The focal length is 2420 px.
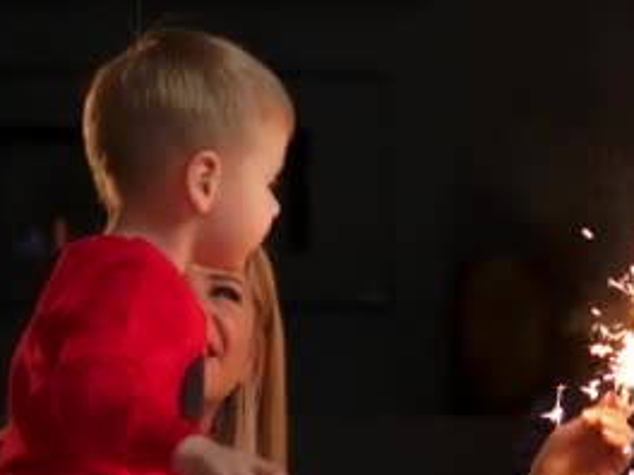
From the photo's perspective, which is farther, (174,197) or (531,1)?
(531,1)

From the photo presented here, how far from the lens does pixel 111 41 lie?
12.2 ft

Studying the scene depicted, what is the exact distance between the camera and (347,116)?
3739mm

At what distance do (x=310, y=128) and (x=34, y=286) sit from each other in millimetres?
486

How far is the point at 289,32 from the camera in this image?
375 cm

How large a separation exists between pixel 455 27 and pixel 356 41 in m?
0.21

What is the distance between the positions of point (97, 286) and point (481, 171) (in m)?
2.23

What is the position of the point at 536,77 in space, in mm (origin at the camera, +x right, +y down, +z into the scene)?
(356, -259, 3921)

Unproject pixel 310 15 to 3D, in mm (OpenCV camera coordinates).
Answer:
(-9, -344, 3761)

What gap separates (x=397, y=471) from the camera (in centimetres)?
351

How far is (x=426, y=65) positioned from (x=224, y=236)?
2028 mm

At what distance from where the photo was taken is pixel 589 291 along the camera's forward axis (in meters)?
3.74

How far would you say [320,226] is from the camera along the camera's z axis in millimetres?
3742

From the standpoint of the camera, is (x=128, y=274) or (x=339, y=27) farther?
(x=339, y=27)

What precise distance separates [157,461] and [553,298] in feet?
7.14

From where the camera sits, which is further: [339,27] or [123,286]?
[339,27]

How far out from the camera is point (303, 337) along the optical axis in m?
3.75

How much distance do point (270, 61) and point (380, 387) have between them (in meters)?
0.53

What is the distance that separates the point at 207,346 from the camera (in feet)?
6.17

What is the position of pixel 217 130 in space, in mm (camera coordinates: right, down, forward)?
(-73, -78, 1773)

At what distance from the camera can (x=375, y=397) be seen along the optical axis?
12.3 feet
